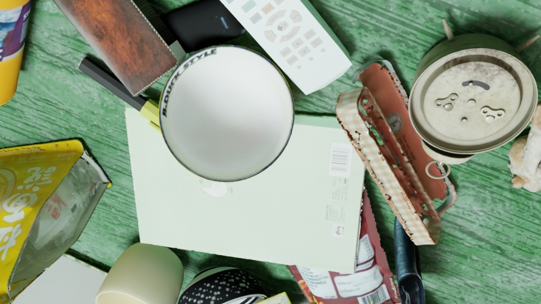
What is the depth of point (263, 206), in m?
0.59
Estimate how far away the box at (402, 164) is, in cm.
50.7
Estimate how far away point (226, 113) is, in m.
0.47
